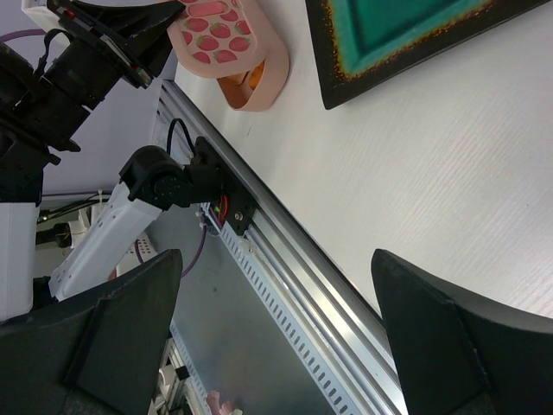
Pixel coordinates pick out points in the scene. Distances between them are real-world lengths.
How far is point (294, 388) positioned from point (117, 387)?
1.439ft

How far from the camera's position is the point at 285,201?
452 mm

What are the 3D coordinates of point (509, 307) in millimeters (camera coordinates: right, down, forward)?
(56, 23, 81)

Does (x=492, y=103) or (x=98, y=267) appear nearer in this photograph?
(x=492, y=103)

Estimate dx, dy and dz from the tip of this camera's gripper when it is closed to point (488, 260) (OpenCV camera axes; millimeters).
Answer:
(169, 20, 119)

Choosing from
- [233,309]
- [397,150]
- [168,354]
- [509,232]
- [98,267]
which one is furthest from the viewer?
[168,354]

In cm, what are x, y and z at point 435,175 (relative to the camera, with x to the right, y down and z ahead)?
(13.6, -3.1, 29.5)

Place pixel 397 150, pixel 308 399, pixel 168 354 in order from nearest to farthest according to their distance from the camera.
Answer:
pixel 397 150, pixel 308 399, pixel 168 354

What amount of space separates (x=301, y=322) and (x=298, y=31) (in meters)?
0.367

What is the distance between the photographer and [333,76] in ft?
1.137

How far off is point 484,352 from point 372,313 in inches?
12.42

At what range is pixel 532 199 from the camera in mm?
242

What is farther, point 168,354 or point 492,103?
point 168,354

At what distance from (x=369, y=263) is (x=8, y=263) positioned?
42.7cm

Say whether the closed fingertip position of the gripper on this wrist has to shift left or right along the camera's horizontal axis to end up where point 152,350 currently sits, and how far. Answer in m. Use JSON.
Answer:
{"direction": "left", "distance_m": 0.041}

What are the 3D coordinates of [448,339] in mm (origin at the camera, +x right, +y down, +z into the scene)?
(41, 31, 81)

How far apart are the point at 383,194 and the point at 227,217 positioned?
0.286 m

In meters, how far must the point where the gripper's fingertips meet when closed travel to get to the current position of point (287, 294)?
0.329

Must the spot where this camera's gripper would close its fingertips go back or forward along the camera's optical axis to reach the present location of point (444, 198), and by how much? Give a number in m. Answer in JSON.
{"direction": "forward", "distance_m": 0.142}

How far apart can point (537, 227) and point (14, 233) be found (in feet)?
1.712

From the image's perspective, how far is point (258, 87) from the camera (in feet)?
1.356

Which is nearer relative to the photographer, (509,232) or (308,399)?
(509,232)

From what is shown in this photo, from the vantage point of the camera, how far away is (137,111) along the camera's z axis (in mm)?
742

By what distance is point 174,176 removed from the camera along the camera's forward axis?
47.2cm

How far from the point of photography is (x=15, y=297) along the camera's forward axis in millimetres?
432

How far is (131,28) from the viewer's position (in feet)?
1.195

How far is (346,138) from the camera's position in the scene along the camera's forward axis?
36.6 cm
